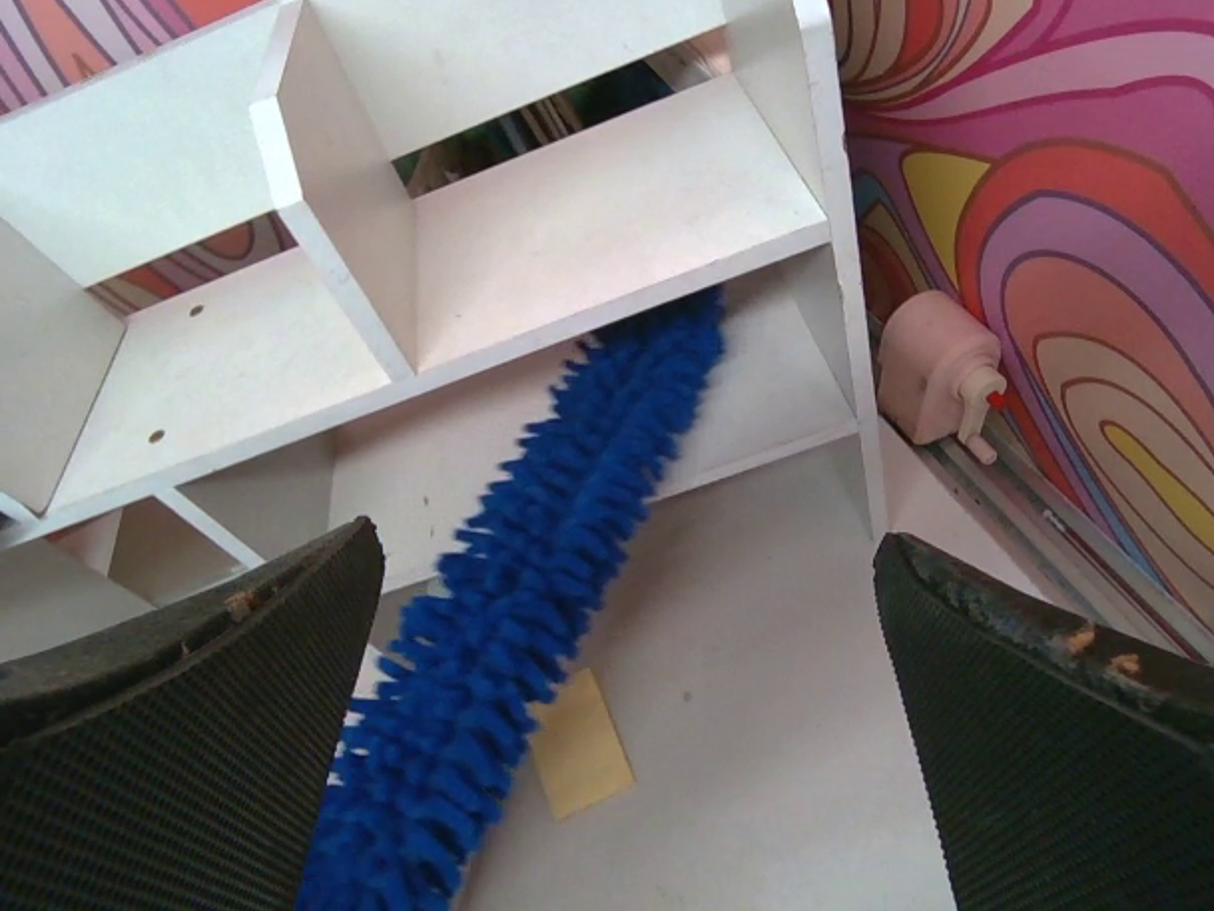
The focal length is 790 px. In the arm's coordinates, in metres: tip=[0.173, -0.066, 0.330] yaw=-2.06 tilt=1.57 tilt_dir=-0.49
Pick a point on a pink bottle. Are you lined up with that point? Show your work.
Pink bottle: pixel (941, 355)
Where the gripper would land, going straight down: (832, 895)
Error right in the image ~ 0.118 m
Error up in the image ~ 0.280 m
Image right, in the arm's axes = (cos(yaw), sin(yaw)) = (cos(-2.06), sin(-2.06)) = (-0.470, -0.883)
Image up, in the arm's axes = (-sin(yaw), cos(yaw)) = (0.883, -0.470)
Move = error right * image right + error up * image up = 0.118 * (-0.470, -0.883) + 0.280 * (0.883, -0.470) = (0.192, -0.236) m
Target = tip + move = (0.173, -0.066) + (0.192, -0.236) = (0.365, -0.302) m
Length of the move = sqrt(0.192**2 + (-0.236)**2) = 0.304 m
Lined up (within 0.02 m)? 0.304 >= 0.02, so no
